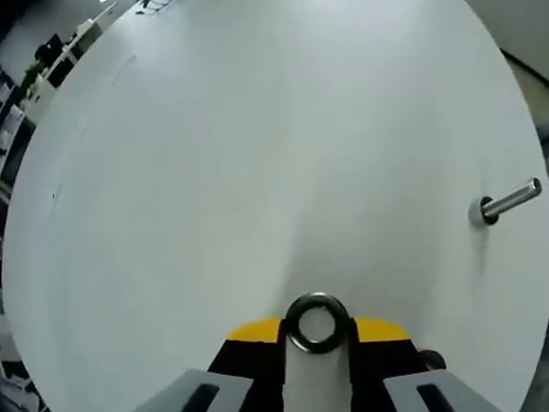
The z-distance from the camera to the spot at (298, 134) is 16.4 cm.
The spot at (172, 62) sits 24.2 cm from the camera.
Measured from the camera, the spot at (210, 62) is 22.0 cm away.
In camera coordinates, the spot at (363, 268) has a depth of 12.7 cm.
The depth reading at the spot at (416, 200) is 13.1 cm.
